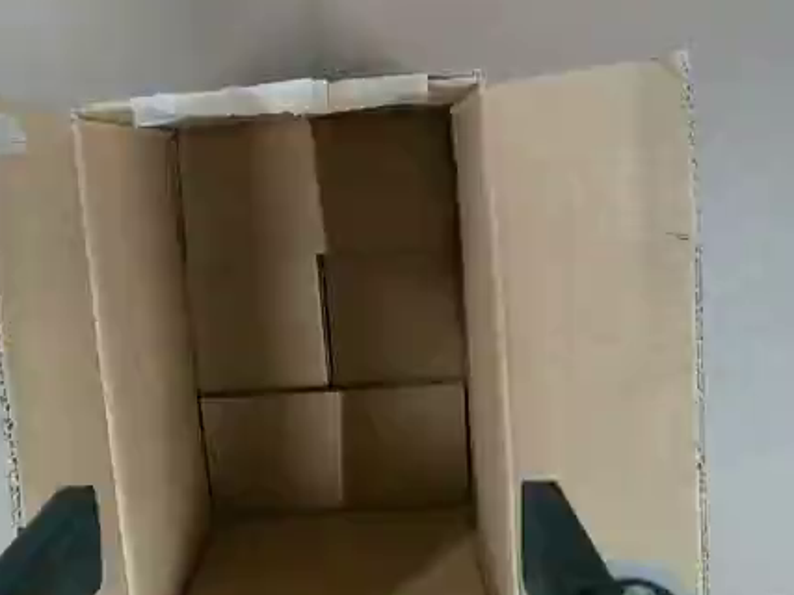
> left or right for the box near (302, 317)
Easy: left.
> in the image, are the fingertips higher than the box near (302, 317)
No.
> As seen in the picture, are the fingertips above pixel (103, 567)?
Yes.
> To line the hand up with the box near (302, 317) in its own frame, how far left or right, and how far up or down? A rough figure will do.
Shift 4 cm left and 7 cm down.
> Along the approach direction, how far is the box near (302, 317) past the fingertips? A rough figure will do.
Approx. 44 cm.
